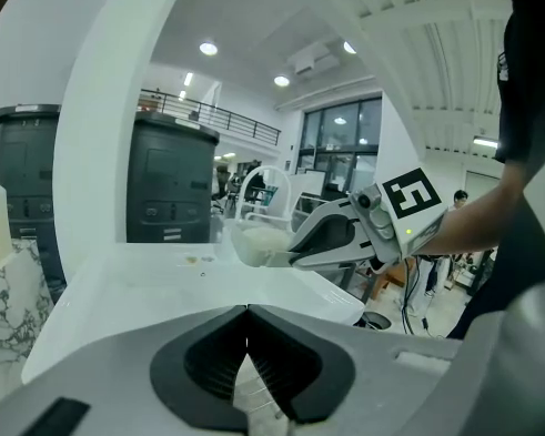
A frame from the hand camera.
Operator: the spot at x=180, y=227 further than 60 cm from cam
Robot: yes
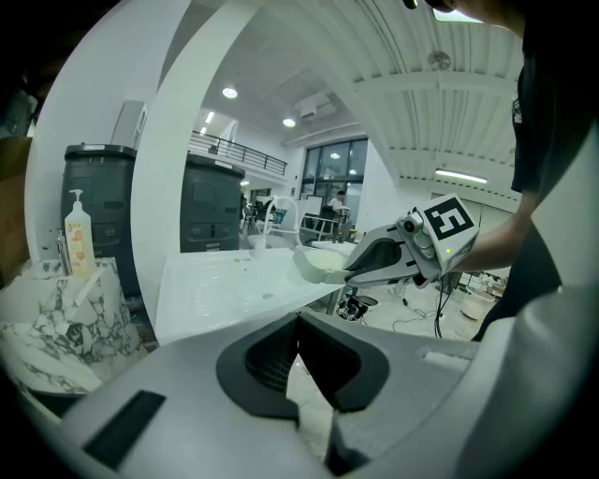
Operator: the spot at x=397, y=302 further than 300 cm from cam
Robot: no
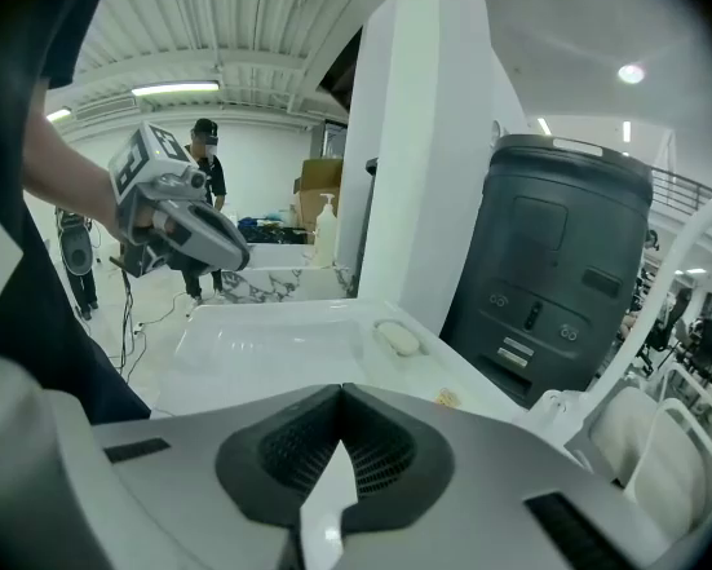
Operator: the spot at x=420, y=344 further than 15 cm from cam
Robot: yes
